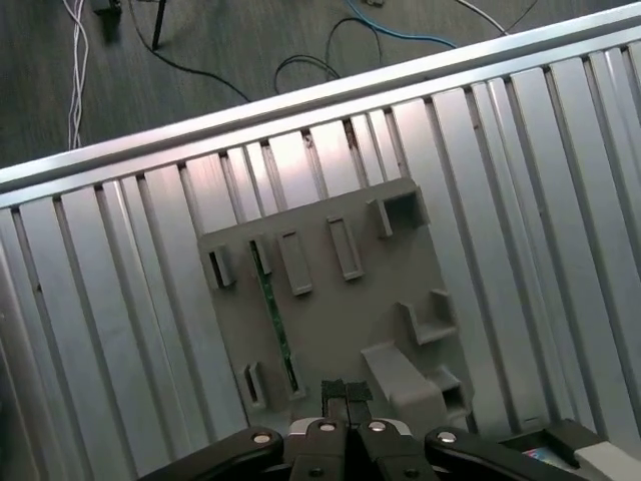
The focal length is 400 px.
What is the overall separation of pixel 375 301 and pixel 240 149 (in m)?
0.186

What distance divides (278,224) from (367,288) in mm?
98

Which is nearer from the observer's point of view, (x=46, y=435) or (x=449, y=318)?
(x=449, y=318)

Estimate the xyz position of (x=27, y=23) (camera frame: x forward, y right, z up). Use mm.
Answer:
(1175, -871, 667)

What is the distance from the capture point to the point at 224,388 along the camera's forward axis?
0.367 meters

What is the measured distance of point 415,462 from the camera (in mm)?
97

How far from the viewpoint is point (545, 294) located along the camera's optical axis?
37.6cm

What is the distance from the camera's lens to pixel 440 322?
34.7cm

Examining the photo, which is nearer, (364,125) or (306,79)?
(364,125)

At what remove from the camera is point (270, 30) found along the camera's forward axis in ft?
3.893

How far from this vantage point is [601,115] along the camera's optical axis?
37.8 cm

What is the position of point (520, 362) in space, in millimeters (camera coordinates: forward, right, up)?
(373, 191, -110)

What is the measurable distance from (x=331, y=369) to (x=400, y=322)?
76mm

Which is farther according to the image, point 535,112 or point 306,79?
point 306,79

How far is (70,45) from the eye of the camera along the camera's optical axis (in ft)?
3.862

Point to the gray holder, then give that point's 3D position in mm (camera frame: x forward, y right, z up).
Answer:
(341, 326), at (362, 20, -73)

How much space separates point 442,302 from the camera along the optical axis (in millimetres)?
339

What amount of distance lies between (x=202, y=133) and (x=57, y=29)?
118.5cm
